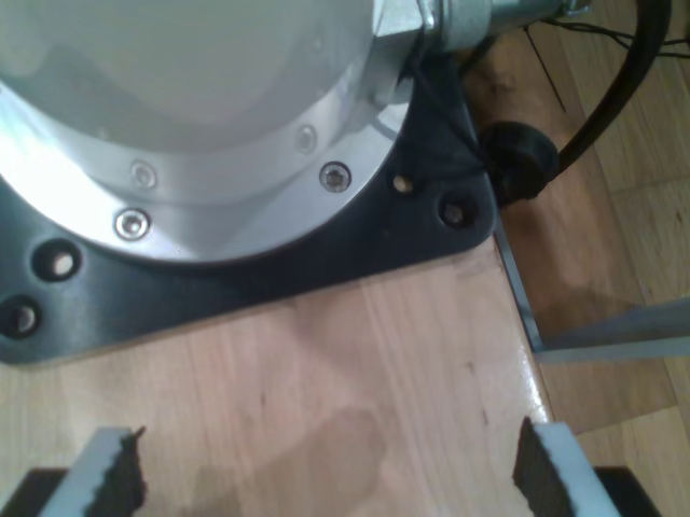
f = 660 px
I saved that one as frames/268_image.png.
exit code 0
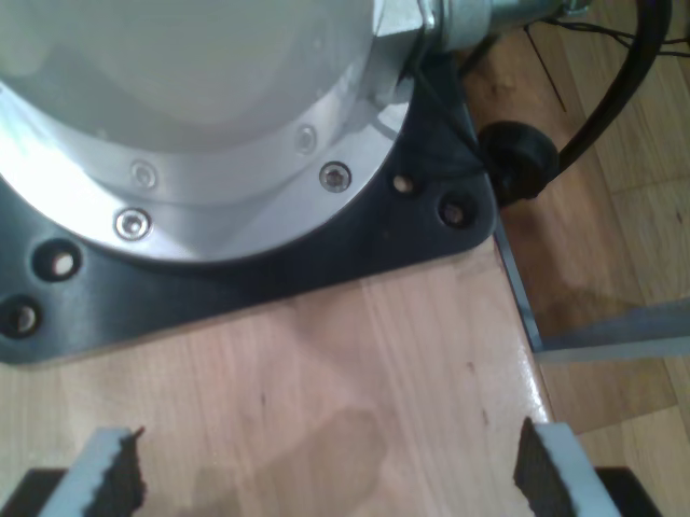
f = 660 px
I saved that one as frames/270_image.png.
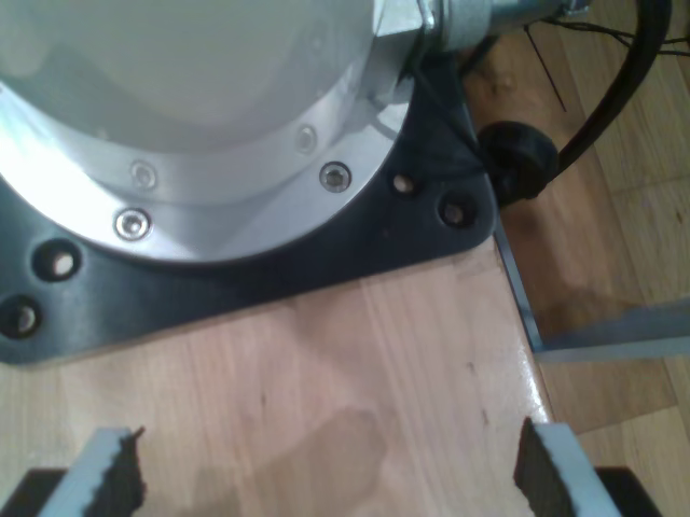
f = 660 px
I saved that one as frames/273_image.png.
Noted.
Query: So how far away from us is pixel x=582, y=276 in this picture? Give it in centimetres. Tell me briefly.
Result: Along the camera's viewing axis, pixel x=582, y=276 is 97.8cm out.
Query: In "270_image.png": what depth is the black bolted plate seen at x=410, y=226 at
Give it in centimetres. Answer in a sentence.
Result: The camera is separated from the black bolted plate seen at x=410, y=226 by 19.3cm.
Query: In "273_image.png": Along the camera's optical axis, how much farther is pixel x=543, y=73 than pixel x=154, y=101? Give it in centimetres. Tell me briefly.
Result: Measured from the camera, pixel x=543, y=73 sits behind pixel x=154, y=101 by 95.8cm.
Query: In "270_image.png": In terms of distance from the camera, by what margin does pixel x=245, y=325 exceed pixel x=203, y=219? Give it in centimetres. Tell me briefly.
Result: Pixel x=245, y=325 sits deeper in the scene than pixel x=203, y=219, by 4.9cm.
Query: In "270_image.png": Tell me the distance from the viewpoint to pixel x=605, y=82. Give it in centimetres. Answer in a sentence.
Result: Seen from the camera, pixel x=605, y=82 lies at a depth of 105.5cm.
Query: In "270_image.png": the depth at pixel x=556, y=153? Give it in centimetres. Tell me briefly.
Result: Measured from the camera, pixel x=556, y=153 is 20.2cm away.
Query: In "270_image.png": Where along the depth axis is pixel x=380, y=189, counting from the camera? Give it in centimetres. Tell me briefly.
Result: The camera is separated from pixel x=380, y=189 by 17.6cm.
